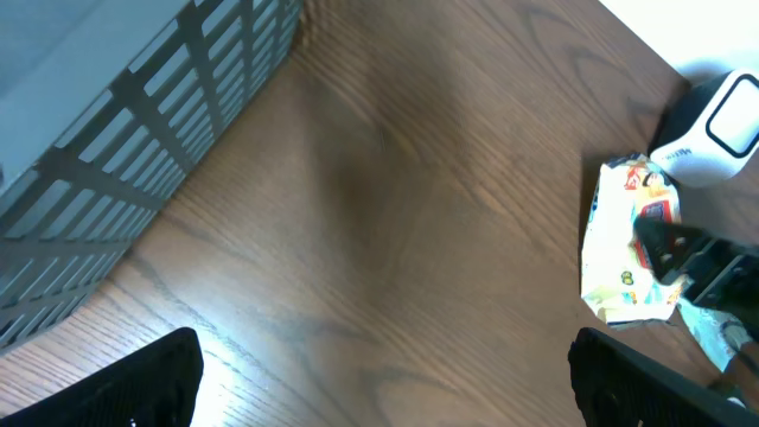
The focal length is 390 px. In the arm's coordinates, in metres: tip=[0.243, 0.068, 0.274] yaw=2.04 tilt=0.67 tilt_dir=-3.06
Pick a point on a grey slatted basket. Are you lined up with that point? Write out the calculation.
Grey slatted basket: at (83, 202)
Where the gripper would land if lowered vertically: (293, 293)
Offset right in the image: about -0.114 m
Offset up in the image: about 0.051 m
Image right, in the arm's axes = (cos(yaw), sin(yaw)) = (cos(2.04), sin(2.04)) = (-0.452, 0.892)
Image up, in the arm's axes = (-sin(yaw), cos(yaw)) = (-0.892, -0.452)
Move = offset right * image right + offset up * image up = -0.114 * (-0.452, 0.892) + 0.051 * (-0.892, -0.452) = (0.006, -0.125) m
Goal = tip + move = (0.243, 0.068) + (0.006, -0.125) = (0.249, -0.057) m
Length of the move = sqrt(0.006^2 + (-0.125)^2) = 0.125 m
Lined up (within 0.02 m)? 0.125 >= 0.02, so no
